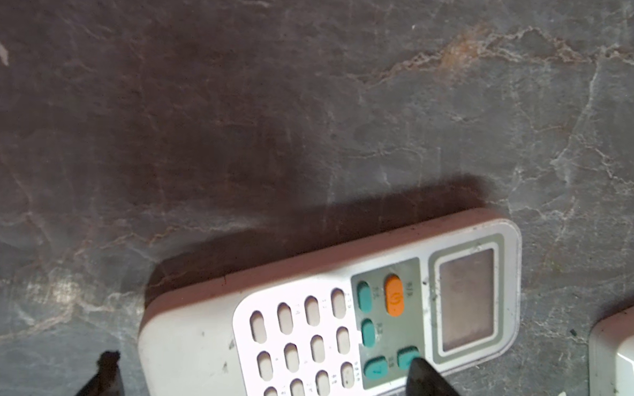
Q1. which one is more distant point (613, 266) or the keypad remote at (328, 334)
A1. Point (613, 266) is further away.

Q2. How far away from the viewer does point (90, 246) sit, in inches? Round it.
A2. Looks like 4 in.

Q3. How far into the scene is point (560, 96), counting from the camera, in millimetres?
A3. The camera is 154 mm from point (560, 96).

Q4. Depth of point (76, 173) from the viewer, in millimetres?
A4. It's roughly 99 mm from the lens.

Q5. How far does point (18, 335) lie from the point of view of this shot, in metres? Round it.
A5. 0.11 m or so.

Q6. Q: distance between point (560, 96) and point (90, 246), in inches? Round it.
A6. Straight line: 7 in.

